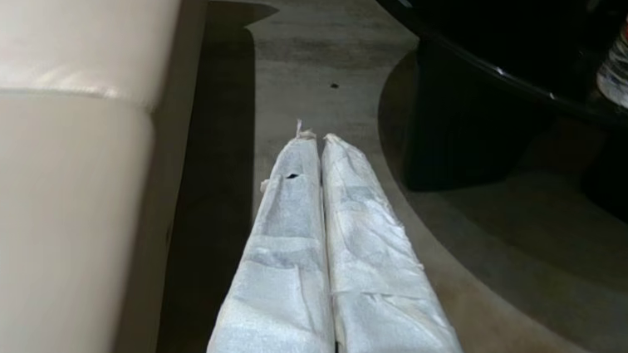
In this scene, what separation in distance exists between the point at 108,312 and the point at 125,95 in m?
0.247

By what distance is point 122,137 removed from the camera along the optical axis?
477mm

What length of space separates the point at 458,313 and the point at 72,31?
707 millimetres

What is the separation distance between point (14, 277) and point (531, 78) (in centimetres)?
53.7

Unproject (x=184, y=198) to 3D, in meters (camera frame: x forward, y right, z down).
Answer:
(0.992, -0.244, 0.041)

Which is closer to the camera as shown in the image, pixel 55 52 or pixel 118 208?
pixel 118 208

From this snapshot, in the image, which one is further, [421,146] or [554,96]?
[421,146]

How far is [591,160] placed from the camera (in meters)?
1.092

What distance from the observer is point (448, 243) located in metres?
0.999

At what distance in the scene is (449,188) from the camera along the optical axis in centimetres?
109.1

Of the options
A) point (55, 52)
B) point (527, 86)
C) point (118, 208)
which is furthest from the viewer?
point (527, 86)

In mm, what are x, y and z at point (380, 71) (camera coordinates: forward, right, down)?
(1372, 162, -263)

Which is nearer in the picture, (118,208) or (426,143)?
(118,208)

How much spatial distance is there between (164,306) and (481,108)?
60.1cm

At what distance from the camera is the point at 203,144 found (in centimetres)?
109.7

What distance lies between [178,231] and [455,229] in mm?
510

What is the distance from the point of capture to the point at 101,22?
1.956ft

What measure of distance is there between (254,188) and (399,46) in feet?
2.189

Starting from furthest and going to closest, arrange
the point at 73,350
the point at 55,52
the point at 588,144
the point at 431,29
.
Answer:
1. the point at 588,144
2. the point at 431,29
3. the point at 55,52
4. the point at 73,350

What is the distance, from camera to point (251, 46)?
1.381 metres

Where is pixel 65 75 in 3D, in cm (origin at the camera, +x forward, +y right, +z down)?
(52.2, -25.2, -10.2)

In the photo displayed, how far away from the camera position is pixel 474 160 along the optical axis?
1.026m

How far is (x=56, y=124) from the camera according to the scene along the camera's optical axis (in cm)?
46.6
